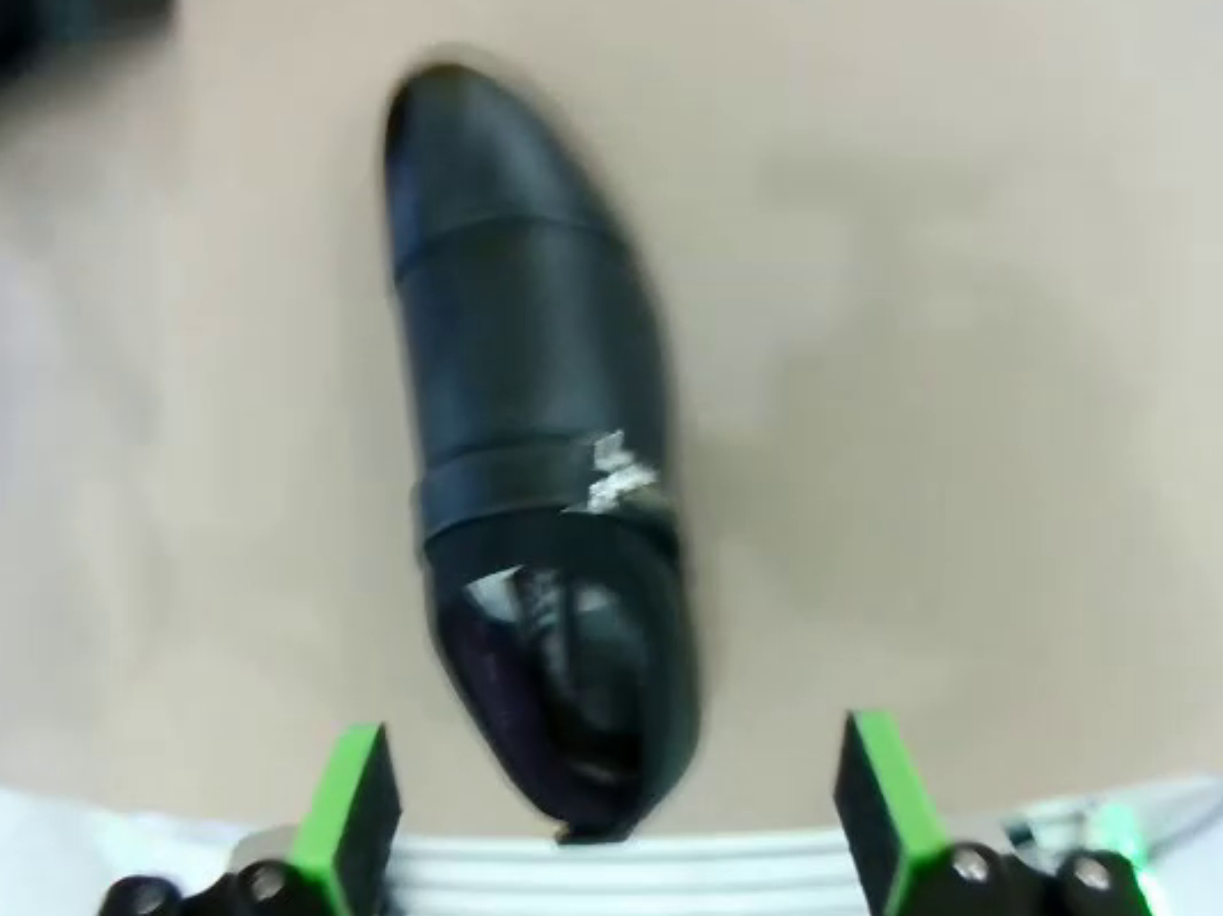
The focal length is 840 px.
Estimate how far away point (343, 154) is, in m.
0.297
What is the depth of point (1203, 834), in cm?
42.4
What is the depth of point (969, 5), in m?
0.242
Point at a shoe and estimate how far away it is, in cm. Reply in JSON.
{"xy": [533, 425], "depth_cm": 24.0}
